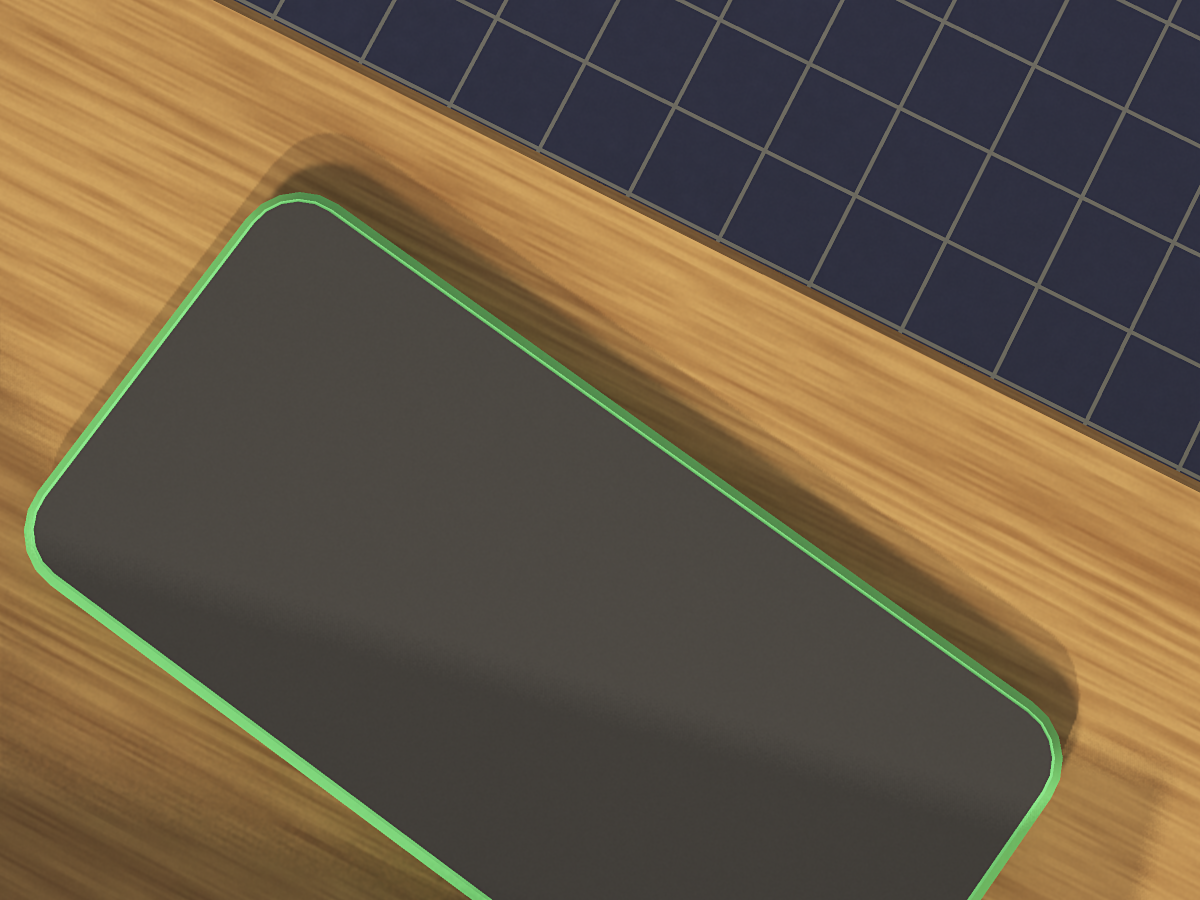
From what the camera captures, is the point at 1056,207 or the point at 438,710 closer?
the point at 438,710

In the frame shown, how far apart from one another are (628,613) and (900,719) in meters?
0.045

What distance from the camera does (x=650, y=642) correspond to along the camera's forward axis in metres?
0.325

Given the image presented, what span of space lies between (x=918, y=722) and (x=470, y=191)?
0.112 m

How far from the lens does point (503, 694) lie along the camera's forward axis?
32.5cm

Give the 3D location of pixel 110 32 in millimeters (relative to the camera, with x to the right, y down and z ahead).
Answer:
(-82, -70, 347)

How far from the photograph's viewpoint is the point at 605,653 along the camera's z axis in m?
0.325

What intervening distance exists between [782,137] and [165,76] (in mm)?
802

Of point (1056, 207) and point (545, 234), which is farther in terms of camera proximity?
point (1056, 207)

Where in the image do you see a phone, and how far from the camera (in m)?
(516, 604), 0.326 m

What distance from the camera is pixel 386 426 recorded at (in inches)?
13.00

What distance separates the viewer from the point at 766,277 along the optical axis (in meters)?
0.341

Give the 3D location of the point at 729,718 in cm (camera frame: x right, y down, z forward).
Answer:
(2.0, 4.2, 32.4)

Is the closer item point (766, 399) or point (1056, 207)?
point (766, 399)

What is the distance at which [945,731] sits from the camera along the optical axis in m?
0.323

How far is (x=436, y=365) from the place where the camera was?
1.087ft

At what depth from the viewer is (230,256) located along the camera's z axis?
334mm

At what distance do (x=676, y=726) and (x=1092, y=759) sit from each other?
0.067m
